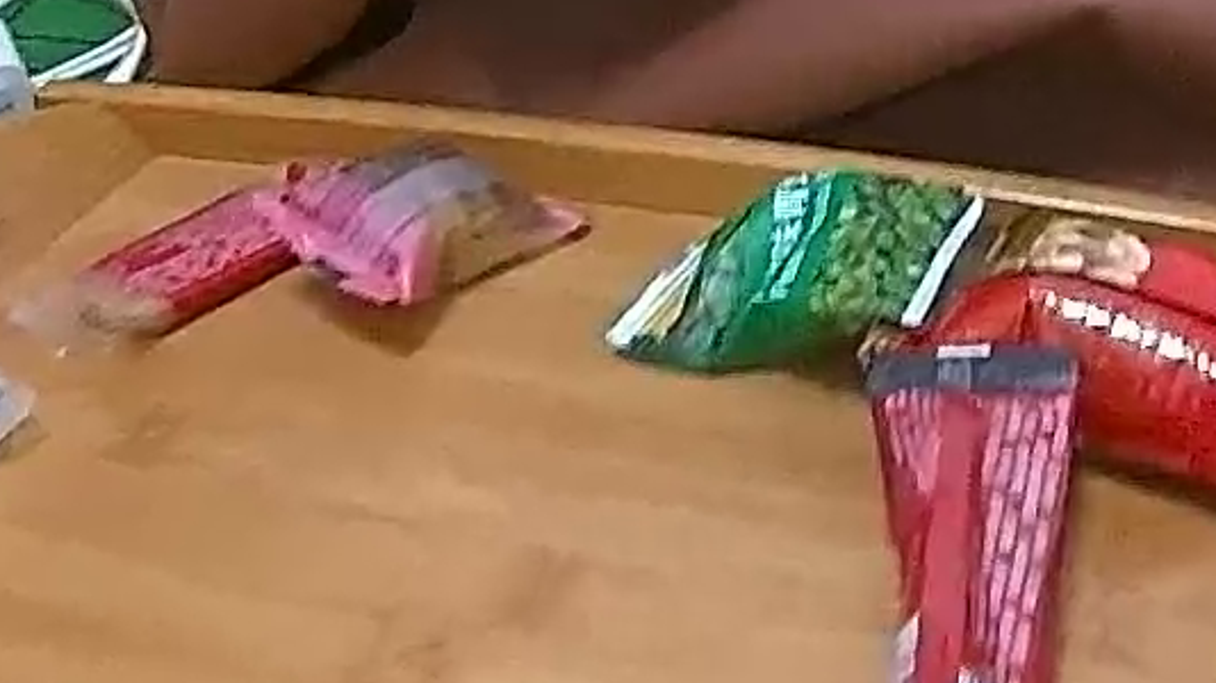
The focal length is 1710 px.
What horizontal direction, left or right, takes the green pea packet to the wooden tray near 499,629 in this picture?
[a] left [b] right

[a] left

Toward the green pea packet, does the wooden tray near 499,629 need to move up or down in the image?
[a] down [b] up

[b] up

